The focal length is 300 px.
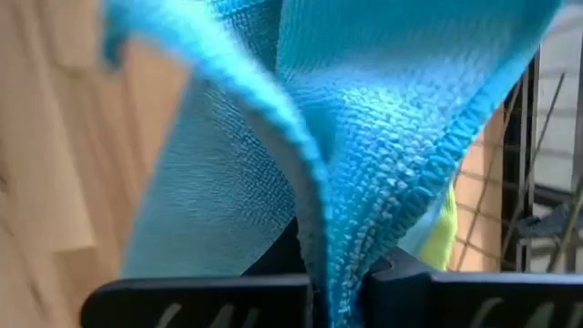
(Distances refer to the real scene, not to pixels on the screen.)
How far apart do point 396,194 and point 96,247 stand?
270 mm

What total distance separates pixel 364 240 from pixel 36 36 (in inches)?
10.92

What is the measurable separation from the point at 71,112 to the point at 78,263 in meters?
0.127

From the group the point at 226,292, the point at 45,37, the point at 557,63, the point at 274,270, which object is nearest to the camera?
the point at 226,292

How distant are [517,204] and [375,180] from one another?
0.351m

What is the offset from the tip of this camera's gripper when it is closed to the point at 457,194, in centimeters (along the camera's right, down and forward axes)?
(16.4, 1.3, 20.5)

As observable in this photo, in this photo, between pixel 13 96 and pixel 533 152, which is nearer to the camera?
pixel 13 96

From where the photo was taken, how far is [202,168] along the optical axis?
6.29 inches

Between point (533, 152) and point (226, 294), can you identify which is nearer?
point (226, 294)

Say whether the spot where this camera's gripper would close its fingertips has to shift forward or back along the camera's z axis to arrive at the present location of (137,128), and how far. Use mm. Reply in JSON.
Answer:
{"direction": "forward", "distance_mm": 131}

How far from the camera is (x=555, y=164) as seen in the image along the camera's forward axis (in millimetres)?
329

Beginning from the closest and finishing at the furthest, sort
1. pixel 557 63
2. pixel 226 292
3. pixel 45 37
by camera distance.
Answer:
pixel 226 292 → pixel 45 37 → pixel 557 63

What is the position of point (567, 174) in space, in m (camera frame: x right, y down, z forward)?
(0.313, 0.010, 0.334)

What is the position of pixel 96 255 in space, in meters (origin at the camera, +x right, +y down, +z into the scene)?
(-0.169, 0.077, 0.250)

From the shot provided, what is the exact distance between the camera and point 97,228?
0.247 meters

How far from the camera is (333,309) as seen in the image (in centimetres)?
6.3

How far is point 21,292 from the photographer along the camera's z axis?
9.57 inches

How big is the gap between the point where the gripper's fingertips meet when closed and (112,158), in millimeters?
208

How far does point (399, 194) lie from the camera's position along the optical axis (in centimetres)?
7.0

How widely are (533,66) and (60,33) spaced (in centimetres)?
43.2

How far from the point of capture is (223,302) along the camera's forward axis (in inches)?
1.38

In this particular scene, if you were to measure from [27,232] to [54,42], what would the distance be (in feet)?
0.498

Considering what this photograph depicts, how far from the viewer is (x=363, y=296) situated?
6.3 centimetres

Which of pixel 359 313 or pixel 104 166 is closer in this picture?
pixel 359 313

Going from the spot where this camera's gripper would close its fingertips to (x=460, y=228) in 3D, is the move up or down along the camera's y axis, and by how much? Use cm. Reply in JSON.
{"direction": "down", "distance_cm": 5.0}

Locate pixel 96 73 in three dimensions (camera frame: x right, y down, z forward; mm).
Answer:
(-154, -72, 228)

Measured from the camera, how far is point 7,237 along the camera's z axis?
0.768ft
